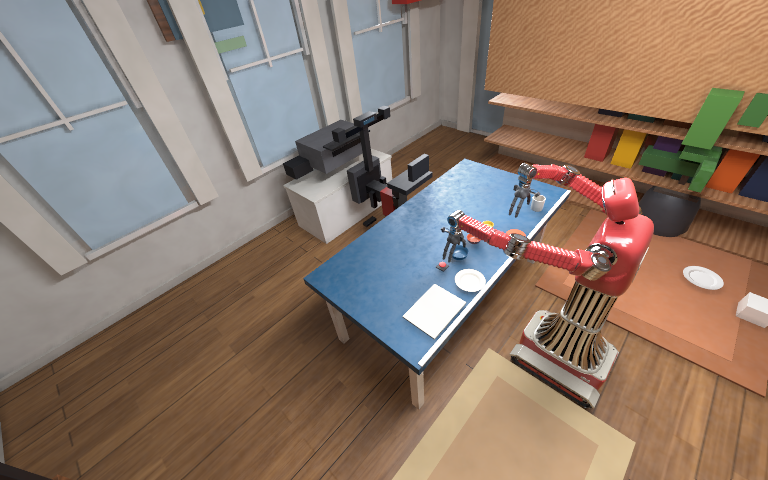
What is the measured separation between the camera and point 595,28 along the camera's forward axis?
8.749 feet

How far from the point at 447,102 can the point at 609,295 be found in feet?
14.490

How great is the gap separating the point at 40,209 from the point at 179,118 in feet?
3.890

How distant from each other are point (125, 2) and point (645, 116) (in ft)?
13.792

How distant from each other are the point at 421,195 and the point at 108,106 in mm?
2370

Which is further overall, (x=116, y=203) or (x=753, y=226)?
(x=753, y=226)

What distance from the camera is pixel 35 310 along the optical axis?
2589 millimetres

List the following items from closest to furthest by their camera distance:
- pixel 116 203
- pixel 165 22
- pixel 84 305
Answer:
1. pixel 165 22
2. pixel 116 203
3. pixel 84 305

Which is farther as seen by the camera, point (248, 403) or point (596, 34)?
point (596, 34)

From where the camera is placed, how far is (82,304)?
9.215 ft

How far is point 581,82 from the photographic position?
2936mm

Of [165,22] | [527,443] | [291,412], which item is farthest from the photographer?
[165,22]

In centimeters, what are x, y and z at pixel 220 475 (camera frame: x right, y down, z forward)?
(-100.8, 145.2, 200.5)

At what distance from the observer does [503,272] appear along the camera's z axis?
6.639ft

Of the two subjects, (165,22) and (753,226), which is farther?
(753,226)

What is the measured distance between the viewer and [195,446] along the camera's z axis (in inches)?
84.32

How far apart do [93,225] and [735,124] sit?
4966 millimetres

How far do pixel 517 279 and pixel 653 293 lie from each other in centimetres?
103.1

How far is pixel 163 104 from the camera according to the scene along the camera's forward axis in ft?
8.258

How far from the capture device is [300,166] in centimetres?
323.0

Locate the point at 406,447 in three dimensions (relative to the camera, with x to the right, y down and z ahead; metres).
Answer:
(0.140, 1.289, 2.020)

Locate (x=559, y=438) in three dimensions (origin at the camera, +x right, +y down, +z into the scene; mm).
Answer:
(1056, 1195, 1957)

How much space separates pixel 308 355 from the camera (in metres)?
2.554
